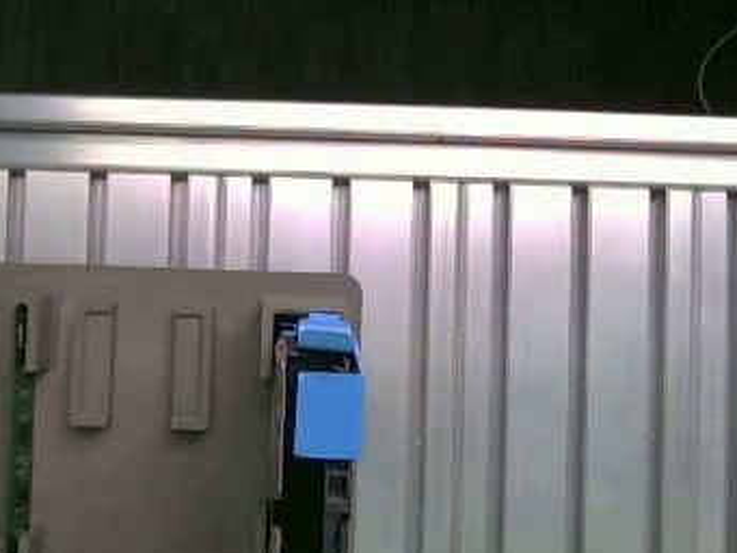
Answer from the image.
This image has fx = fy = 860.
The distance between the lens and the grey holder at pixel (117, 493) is 399 mm.
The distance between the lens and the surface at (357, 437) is 262 mm.
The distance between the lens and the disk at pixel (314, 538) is 263 mm.
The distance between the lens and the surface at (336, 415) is 261 mm.
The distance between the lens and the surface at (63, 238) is 406 mm.
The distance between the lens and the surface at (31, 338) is 373 mm.
